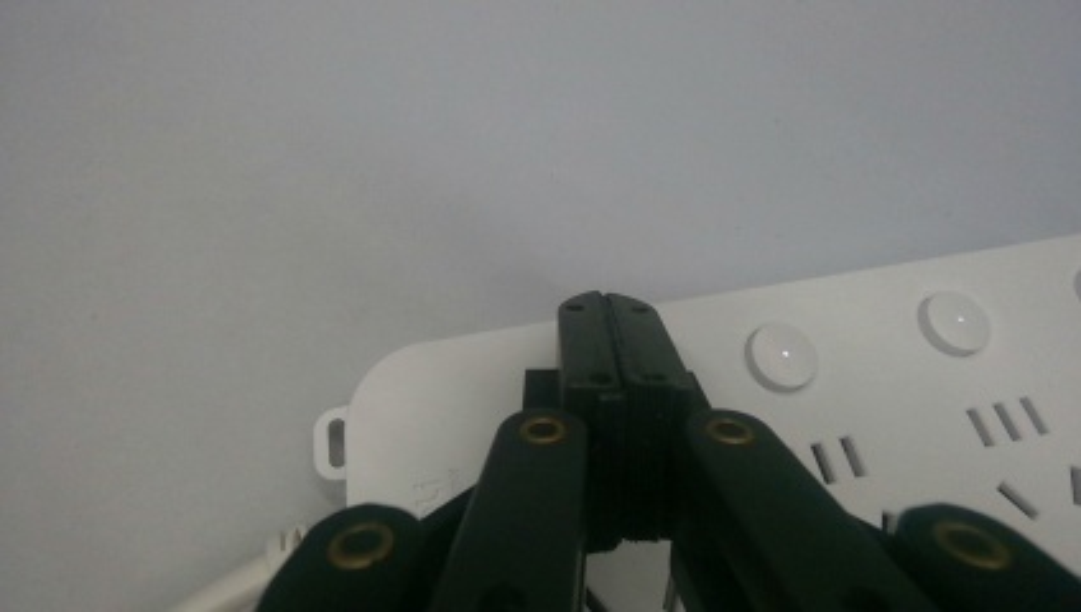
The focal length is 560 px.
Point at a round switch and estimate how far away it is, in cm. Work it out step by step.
Location: (781, 358)
Opposite edges: (748, 358), (817, 358)
Span in the image = 817 - 748 = 69 px
Physical span ≈ 1.5 cm
Distance = focal length × physical span / span in the image = 560 × 1.5 / 69 = 12.2 cm
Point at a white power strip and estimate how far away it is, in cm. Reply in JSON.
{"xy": [903, 365], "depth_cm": 12.1}
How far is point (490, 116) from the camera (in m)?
0.18
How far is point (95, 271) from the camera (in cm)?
14.8
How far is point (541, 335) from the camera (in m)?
0.12
